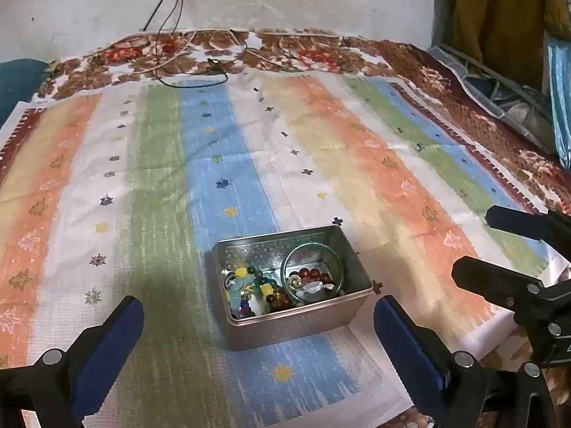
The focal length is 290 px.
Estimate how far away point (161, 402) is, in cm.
21.5
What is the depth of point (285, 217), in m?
0.399
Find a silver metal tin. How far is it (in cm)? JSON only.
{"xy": [265, 250], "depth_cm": 30.6}
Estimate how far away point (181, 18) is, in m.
0.817
